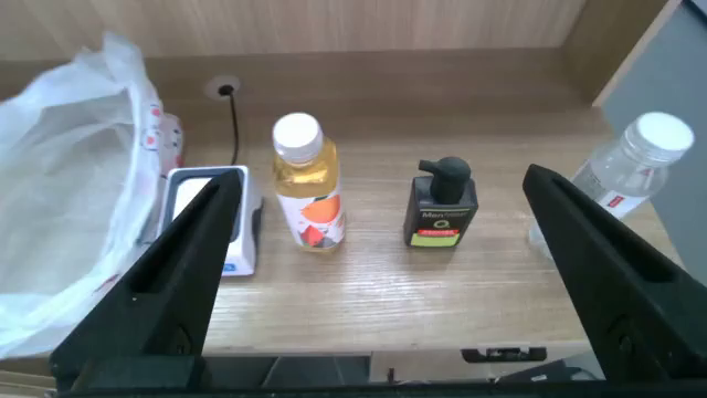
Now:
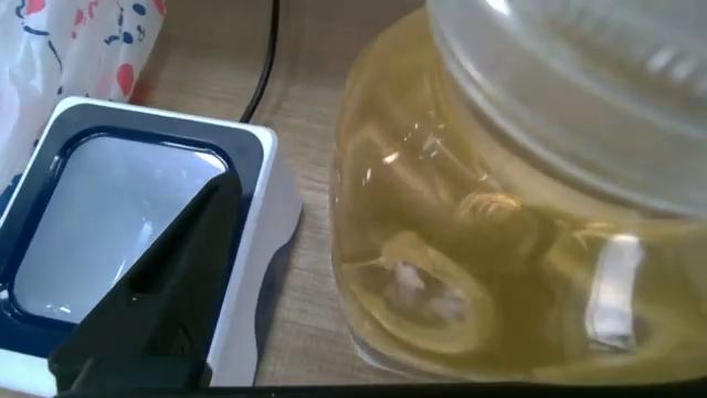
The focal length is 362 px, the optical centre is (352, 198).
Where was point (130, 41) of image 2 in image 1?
[176, 145]
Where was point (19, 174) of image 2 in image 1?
[158, 200]
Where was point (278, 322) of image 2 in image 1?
[261, 240]
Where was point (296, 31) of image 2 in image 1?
[245, 125]
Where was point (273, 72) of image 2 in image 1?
[238, 146]
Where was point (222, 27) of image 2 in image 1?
[209, 130]
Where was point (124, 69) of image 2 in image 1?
[176, 157]
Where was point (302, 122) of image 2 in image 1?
[255, 165]
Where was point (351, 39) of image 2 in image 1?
[271, 124]
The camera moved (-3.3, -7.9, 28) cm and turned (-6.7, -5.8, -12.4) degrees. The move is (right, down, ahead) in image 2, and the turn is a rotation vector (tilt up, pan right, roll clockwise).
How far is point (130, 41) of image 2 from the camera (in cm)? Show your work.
Match in image 1: (176, 145)
Lens distortion: small
Corrected for the turn = (176, 145) rotated by (6.7, 5.8, 12.4) degrees = (234, 72)
Shift in x = 234 − 130 = 104 px
Pixels from centre = 234 − 352 = -118 px
Depth = (focal length × move right − pixels from centre × move ahead) / shift = (362 × (-3.3) − (-118) × 28) / 104 = (-1194.6 − (-3304)) / 104 = 2109.4 / 104 = 20.3 cm
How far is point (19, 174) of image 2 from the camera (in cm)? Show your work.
Match in image 1: (158, 200)
Lens distortion: small
Corrected for the turn = (158, 200) rotated by (6.7, 5.8, 12.4) degrees = (209, 122)
Shift in x = 209 − 19 = 190 px
Pixels from centre = 209 − 352 = -143 px
Depth = (focal length × move right − pixels from centre × move ahead) / shift = (362 × (-3.3) − (-143) × 28) / 190 = (-1194.6 − (-4004)) / 190 = 2809.4 / 190 = 14.8 cm
